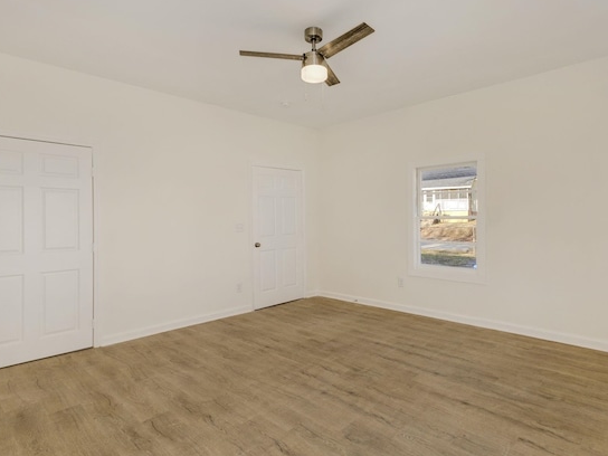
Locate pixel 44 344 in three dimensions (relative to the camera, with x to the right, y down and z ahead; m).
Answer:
(-2.55, 1.15, 3.38)

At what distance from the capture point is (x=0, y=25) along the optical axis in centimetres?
272

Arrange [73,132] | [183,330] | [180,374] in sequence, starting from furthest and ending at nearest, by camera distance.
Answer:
[183,330]
[73,132]
[180,374]

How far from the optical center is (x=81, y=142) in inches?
141

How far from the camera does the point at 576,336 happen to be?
139 inches

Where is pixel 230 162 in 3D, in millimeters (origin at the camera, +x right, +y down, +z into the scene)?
(-1018, -909, 4808)

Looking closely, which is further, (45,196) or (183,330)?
(183,330)

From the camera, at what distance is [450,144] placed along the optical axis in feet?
14.5

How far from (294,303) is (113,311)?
2.58m

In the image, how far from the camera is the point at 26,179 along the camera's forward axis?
10.7 ft

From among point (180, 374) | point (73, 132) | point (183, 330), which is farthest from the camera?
point (183, 330)

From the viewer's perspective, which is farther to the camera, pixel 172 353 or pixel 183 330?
pixel 183 330

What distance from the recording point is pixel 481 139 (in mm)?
4150

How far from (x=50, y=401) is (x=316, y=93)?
12.9 feet

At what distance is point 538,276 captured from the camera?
376 cm

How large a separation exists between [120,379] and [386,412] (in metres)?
2.18

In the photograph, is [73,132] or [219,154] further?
[219,154]

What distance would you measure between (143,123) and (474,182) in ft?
13.3

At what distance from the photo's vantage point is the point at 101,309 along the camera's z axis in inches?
146

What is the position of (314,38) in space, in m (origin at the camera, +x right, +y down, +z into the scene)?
(0.09, -1.53, 2.79)

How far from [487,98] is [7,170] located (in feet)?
16.7

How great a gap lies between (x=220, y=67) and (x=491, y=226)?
11.5 ft

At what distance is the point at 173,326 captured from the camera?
13.8 feet
